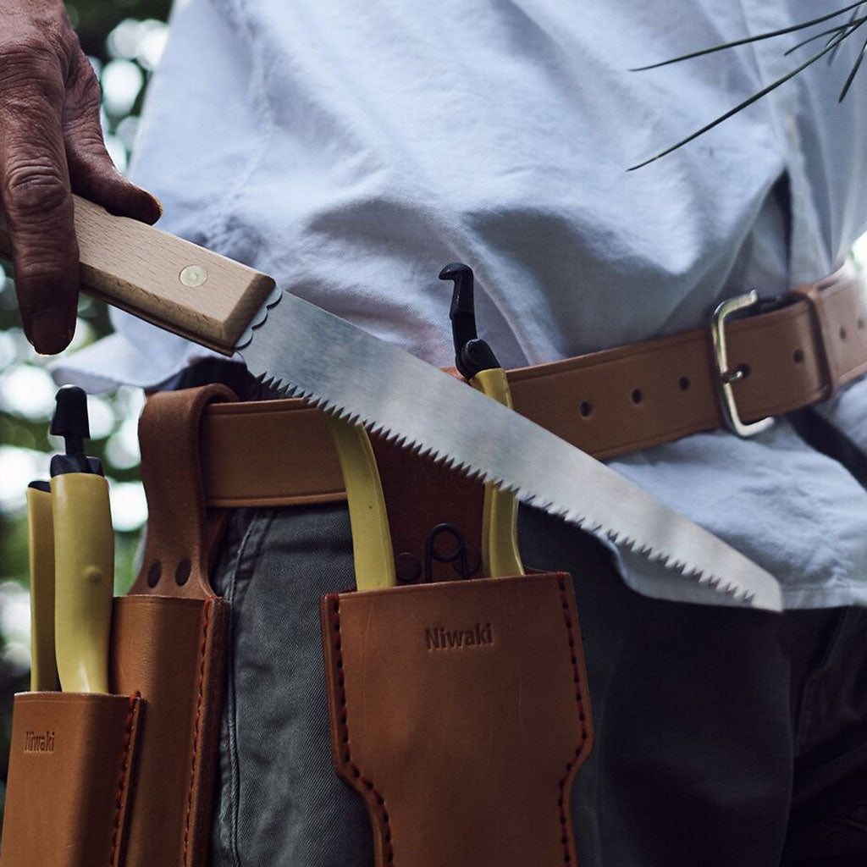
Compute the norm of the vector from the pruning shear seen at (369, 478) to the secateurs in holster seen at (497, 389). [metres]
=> 0.057m
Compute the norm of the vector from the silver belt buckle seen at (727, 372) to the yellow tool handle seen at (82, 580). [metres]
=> 0.270m
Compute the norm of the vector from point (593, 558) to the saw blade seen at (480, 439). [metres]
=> 0.082m
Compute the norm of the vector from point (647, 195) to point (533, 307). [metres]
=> 0.076m
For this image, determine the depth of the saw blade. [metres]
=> 0.572m
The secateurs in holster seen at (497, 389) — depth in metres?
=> 0.587m
